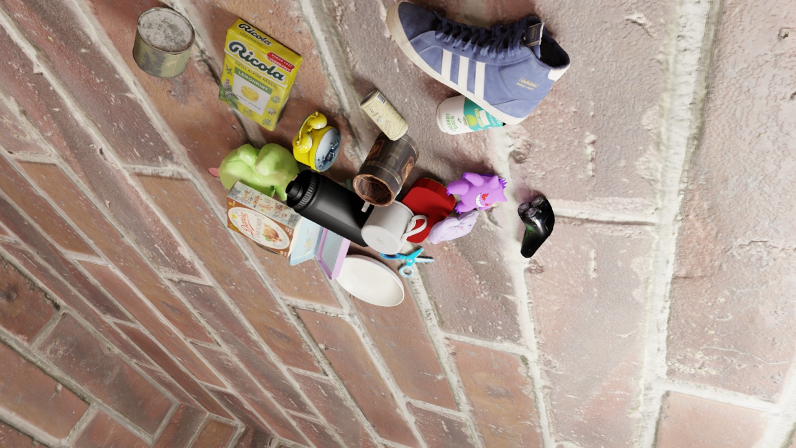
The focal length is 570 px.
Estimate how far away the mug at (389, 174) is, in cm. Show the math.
Opposite edges: (406, 134), (367, 202)
Actual size ≈ 13.5 cm
Apparent size = √((406 − 367)² + (202 − 134)²) = 78 px
Depth = focal length × actual size / apparent size = 570 × 13.5 / 78 = 98.7 cm
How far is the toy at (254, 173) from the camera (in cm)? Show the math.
Opposite edges: (217, 172), (298, 171)
Actual size ≈ 16.2 cm
Apparent size = √((298 − 217)² + (172 − 171)²) = 81 px
Depth = focal length × actual size / apparent size = 570 × 16.2 / 81 = 114.0 cm
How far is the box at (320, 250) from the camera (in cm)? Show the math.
Opposite edges: (293, 239), (345, 258)
Actual size ≈ 12.0 cm
Apparent size = √((345 − 293)² + (258 − 239)²) = 55 px
Depth = focal length × actual size / apparent size = 570 × 12.0 / 55 = 124.4 cm
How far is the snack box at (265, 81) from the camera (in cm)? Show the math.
Opposite edges: (224, 44), (292, 85)
Actual size ≈ 13.6 cm
Apparent size = √((292 − 224)² + (85 − 44)²) = 79 px
Depth = focal length × actual size / apparent size = 570 × 13.6 / 79 = 98.1 cm
